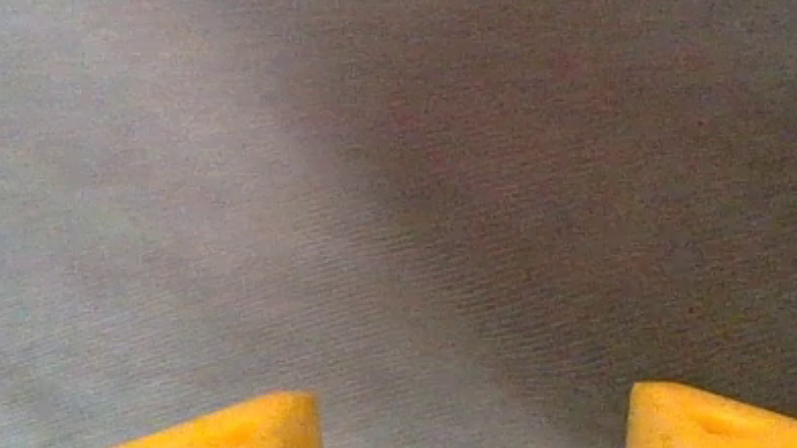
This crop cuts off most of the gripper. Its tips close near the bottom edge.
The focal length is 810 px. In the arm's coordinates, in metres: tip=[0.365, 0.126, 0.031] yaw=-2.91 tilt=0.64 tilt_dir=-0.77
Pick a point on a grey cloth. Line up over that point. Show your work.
Grey cloth: pixel (461, 39)
Going straight down, the gripper lands at: (522, 391)
Error right in the picture ~ -0.007 m
Error up in the picture ~ 0.049 m
Picture right, in the arm's axes = (cos(yaw), sin(yaw)) = (cos(-2.91), sin(-2.91)) = (-0.973, -0.230)
Picture up, in the arm's axes = (-sin(yaw), cos(yaw)) = (0.230, -0.973)
Move = error right * picture right + error up * picture up = -0.007 * (-0.973, -0.230) + 0.049 * (0.230, -0.973) = (0.018, -0.046) m
Target = tip + move = (0.365, 0.126) + (0.018, -0.046) = (0.383, 0.080) m
Length of the move = sqrt(0.018**2 + (-0.046)**2) = 0.049 m
Lined up before the move (within 0.02 m)? 0.049 >= 0.02, so no
